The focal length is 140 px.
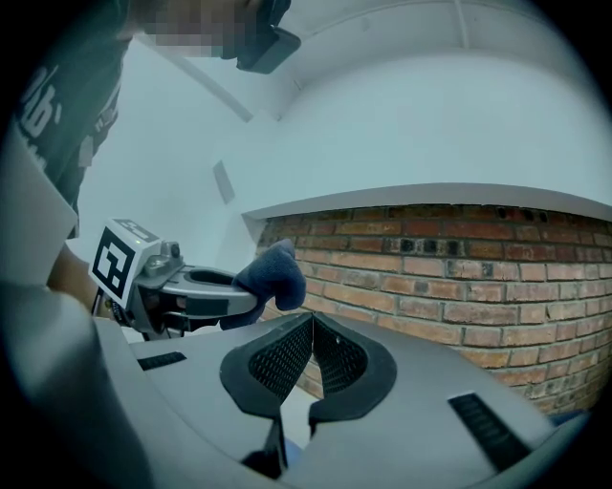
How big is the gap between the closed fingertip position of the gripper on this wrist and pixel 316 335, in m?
0.023

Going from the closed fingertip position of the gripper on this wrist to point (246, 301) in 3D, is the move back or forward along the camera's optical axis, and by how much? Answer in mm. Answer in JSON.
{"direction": "forward", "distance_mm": 33}

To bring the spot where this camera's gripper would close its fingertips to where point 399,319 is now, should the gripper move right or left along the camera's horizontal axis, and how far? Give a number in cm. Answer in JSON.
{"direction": "right", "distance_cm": 25.5}

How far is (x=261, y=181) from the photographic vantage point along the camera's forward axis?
709mm

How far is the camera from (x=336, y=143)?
0.455 meters

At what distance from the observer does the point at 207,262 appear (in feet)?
2.089

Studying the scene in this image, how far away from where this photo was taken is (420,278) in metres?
0.339

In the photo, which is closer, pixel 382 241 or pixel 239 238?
pixel 382 241

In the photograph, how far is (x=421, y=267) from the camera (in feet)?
1.136

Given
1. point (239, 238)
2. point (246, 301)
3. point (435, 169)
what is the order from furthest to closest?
1. point (239, 238)
2. point (435, 169)
3. point (246, 301)

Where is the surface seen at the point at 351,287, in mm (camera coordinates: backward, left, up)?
(-446, -137, -141)

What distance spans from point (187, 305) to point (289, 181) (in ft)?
1.769

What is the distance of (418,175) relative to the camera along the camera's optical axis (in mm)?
280

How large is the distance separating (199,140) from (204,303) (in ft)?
2.953

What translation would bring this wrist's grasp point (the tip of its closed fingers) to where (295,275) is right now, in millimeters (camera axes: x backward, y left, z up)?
(-35, 6, 21)

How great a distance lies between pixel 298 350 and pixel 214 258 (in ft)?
2.455

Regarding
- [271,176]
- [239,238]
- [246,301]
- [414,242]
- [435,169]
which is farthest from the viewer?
[239,238]

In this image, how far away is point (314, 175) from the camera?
0.472m

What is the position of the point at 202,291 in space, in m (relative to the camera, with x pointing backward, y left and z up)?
(-0.116, 0.101, -0.046)

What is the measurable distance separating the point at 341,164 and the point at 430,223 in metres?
0.330

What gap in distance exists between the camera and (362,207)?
20.37 inches

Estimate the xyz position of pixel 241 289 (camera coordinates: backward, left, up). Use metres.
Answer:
(-0.146, 0.074, -0.051)

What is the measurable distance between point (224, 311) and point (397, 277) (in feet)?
1.395

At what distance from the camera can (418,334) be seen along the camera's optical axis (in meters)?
0.289

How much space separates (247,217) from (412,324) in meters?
0.870

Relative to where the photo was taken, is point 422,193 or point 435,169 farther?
point 422,193

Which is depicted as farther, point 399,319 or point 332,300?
point 332,300
